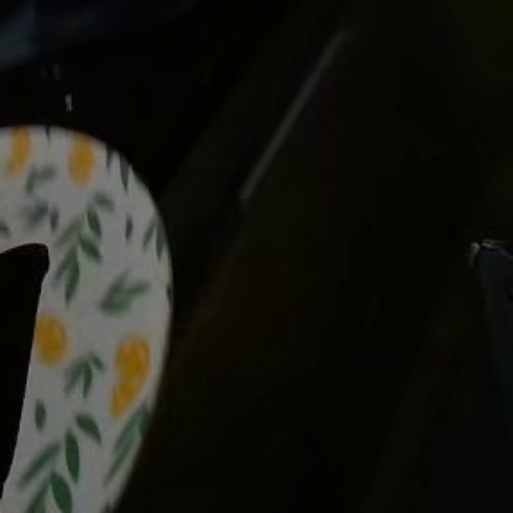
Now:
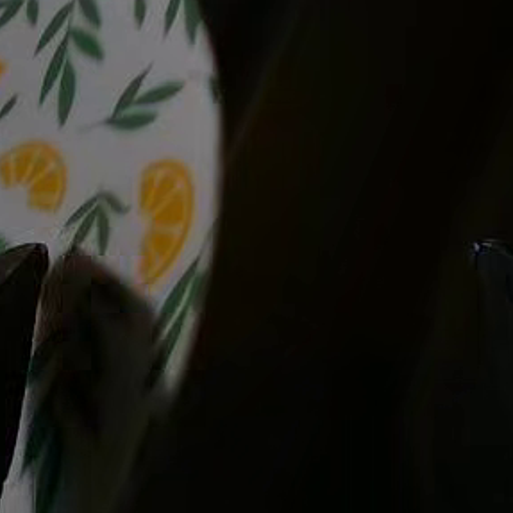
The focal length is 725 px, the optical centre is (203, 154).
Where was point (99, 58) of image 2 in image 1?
[97, 259]
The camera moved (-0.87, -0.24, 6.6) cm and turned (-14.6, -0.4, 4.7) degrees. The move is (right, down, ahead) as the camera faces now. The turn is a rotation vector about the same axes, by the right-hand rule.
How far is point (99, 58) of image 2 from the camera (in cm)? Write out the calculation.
Match in image 1: (97, 259)
Lens distortion: small
Corrected for the turn = (97, 259) rotated by (14.6, 0.4, -4.7) degrees = (104, 81)
Parallax in y = 81 - 58 = 23 px
Pixels from centre = 81 - 154 = -73 px
Depth = (focal length * move down - pixels from centre * move ahead) / parallax = (725 * (-0.24) - (-73) * 6.6) / 23 = (-174 - (-481.8)) / 23 = 307.8 / 23 = 13.4 cm
